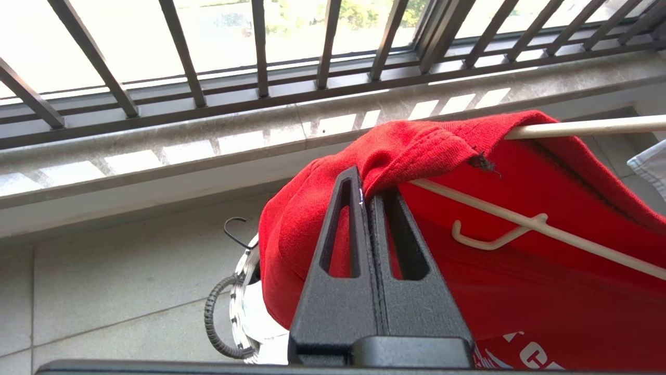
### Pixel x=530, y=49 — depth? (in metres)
around 0.890 m

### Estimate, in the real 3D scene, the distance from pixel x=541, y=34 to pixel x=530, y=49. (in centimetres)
around 5.6 cm

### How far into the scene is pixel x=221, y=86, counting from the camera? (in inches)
around 26.9 in

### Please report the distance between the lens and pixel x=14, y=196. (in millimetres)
around 608 mm

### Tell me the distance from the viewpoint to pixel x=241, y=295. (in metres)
around 0.569 m

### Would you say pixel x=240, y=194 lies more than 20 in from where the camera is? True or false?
true

